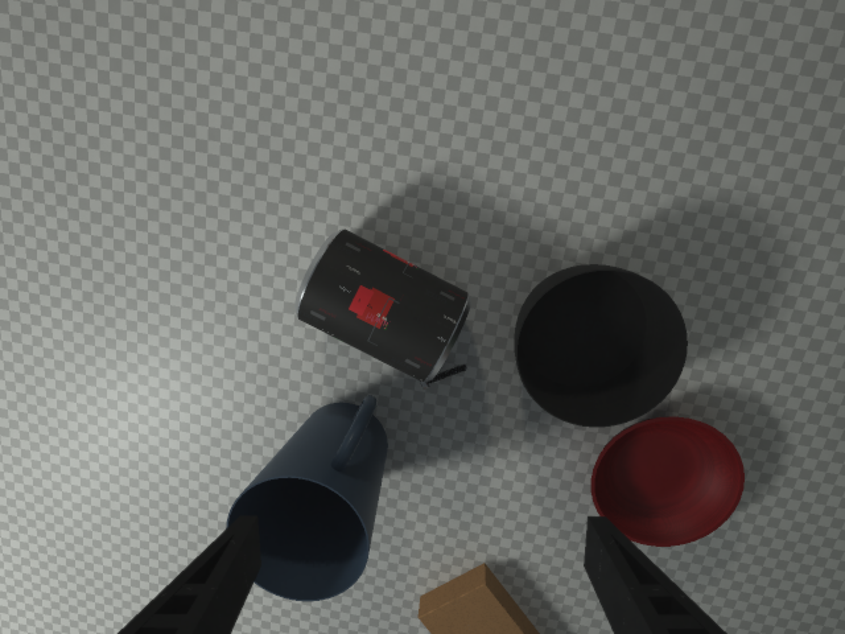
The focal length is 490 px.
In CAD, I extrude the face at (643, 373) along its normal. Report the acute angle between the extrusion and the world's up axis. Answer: 81 deg.
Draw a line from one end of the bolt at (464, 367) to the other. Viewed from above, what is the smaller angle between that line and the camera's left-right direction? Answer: 23 deg.
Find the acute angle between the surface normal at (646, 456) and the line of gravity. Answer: 0 deg.
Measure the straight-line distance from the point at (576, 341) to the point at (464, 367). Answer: 0.091 metres.
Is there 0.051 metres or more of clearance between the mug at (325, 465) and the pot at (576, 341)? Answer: Yes.
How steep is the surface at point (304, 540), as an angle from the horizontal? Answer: 86 deg.
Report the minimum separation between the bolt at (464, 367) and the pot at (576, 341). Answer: 0.044 metres.
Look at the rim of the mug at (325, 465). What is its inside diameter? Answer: 0.092 metres.
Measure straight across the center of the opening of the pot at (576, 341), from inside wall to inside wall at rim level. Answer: 0.111 metres.
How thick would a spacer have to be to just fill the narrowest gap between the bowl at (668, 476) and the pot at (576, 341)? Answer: 0.024 metres.
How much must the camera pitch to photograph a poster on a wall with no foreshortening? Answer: 74 deg.
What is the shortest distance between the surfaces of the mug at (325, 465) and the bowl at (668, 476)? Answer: 0.166 metres.
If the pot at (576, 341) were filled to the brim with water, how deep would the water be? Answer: 0.056 metres.
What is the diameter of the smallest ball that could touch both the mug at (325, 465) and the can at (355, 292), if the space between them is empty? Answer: 0.028 metres.
